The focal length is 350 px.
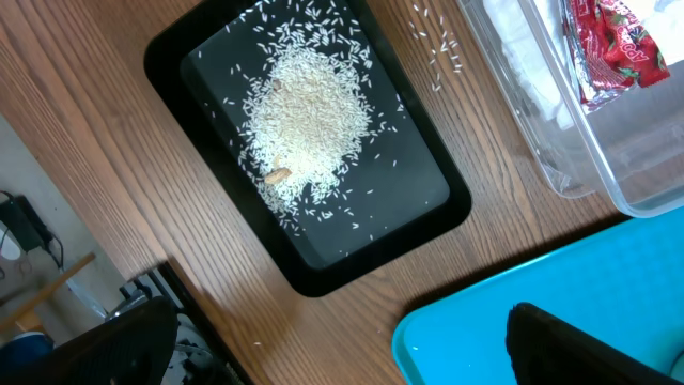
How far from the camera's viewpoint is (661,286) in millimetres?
350

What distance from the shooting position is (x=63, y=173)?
362 millimetres

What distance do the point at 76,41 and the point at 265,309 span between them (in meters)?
0.33

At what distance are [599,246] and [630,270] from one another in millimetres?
43

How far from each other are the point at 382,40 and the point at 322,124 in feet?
0.30

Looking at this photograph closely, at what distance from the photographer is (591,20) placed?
0.858 feet

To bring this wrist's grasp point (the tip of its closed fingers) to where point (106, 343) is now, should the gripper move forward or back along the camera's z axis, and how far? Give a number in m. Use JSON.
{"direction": "back", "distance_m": 0.027}

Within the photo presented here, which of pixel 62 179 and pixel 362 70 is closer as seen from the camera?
pixel 362 70

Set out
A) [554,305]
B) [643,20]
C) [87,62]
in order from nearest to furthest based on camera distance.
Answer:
[643,20]
[87,62]
[554,305]

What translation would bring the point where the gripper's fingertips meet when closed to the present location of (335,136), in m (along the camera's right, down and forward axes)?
(-0.008, -0.089, 0.237)

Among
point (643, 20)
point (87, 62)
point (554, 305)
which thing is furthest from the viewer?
point (554, 305)

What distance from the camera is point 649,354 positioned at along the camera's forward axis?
14.56 inches

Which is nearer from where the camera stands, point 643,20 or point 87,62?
point 643,20

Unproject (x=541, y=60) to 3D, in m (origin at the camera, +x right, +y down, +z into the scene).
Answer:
(0.164, -0.111, 0.286)

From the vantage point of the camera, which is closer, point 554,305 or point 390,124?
point 390,124

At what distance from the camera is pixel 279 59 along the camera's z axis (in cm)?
31.8

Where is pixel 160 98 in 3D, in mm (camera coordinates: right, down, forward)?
(-178, -93, 336)

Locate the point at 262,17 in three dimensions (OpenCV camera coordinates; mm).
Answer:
(-73, -159, 311)

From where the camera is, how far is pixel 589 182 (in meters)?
0.30

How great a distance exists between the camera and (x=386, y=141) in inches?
13.04

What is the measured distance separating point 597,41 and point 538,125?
0.08m

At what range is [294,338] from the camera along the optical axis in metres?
0.40

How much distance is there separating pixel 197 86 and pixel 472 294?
0.35 meters

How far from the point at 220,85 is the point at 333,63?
109mm

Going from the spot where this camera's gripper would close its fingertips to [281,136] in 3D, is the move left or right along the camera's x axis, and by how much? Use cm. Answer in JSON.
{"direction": "left", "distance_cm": 5.9}

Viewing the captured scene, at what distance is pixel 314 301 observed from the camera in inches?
15.02

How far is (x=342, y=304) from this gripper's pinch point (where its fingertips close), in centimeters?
29.8
